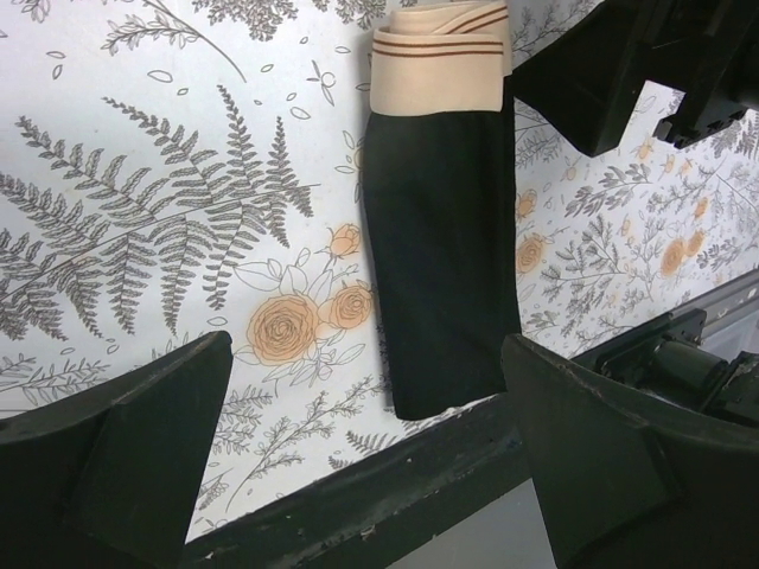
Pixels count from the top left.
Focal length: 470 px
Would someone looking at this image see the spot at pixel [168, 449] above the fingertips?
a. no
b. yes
a.
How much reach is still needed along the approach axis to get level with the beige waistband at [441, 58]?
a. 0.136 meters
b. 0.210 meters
a.
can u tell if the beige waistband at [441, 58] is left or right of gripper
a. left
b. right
b.
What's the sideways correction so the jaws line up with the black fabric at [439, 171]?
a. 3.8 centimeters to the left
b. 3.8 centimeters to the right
b.
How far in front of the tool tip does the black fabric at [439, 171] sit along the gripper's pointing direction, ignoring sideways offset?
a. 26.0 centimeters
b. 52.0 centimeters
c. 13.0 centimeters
c.
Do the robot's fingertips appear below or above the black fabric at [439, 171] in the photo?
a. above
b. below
b.
